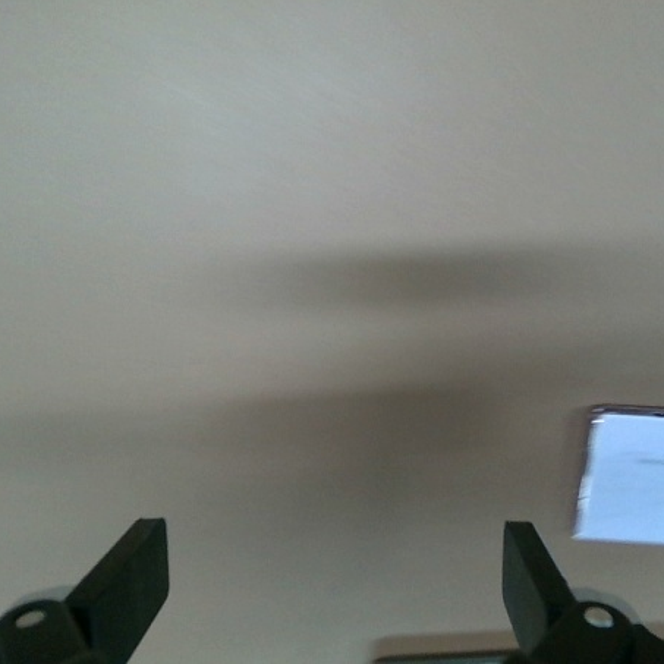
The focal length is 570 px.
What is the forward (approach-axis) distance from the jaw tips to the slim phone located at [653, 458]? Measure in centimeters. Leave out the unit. 17.0
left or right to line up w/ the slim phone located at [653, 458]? right
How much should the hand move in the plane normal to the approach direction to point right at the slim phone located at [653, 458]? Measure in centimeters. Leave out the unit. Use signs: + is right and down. [17.7, 3.6]
